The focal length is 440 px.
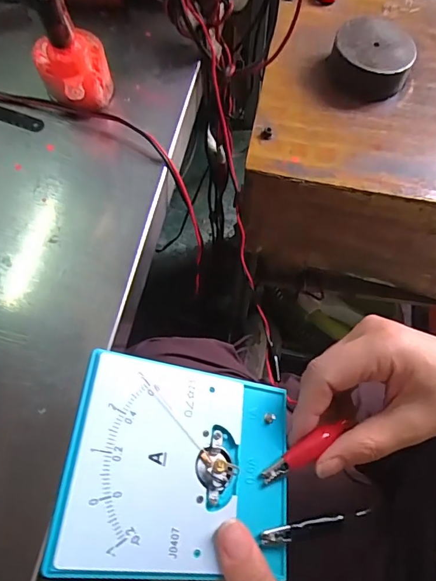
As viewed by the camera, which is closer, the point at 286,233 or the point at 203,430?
the point at 203,430

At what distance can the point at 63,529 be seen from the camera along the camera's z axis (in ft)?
0.591

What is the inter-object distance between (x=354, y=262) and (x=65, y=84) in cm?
41.1

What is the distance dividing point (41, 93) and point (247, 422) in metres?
0.290

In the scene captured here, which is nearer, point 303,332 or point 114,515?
point 114,515

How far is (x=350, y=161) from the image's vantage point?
0.468m

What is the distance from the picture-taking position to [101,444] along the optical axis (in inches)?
7.91

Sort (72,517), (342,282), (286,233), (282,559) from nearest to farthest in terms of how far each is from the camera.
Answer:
(72,517), (282,559), (286,233), (342,282)

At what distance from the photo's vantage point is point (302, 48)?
1.783 ft

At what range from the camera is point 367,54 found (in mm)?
489

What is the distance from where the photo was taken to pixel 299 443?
237 mm

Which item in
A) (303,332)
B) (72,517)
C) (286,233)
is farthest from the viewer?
(303,332)

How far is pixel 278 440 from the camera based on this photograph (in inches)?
9.56

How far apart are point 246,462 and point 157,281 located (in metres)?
0.847

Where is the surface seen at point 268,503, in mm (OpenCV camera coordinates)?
(27, 112, 223)

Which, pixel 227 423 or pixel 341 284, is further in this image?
pixel 341 284

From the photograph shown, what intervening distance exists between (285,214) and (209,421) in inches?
13.18

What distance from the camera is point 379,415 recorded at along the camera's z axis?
238 millimetres

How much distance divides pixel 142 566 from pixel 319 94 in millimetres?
506

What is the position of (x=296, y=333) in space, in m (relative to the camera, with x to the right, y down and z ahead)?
(0.166, 0.093, 0.895)

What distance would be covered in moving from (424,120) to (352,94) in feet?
0.289

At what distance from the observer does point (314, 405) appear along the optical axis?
23.4cm

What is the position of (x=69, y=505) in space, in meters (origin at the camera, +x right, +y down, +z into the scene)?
(-0.062, 0.091, 0.185)
